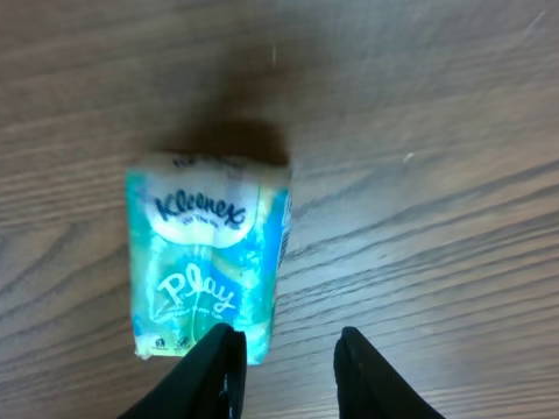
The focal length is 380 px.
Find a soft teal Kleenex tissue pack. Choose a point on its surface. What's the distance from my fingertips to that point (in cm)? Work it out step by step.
Where the fingertips would meet: at (281, 344), depth: about 9.5 cm
Soft teal Kleenex tissue pack: at (207, 203), depth: about 11.9 cm
Ahead = object depth - fingertip depth = 11.9 - 9.5 = 2.4 cm
Right of the fingertips: about -2.3 cm
Down from the fingertips: about -3.6 cm
Straight-line distance = sqrt(ahead^2 + right^2 + down^2) = sqrt(2.4^2 + (-2.3)^2 + (-3.6)^2) = 4.9 cm
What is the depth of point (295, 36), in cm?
12.2
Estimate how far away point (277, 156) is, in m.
0.14
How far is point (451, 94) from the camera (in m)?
0.13
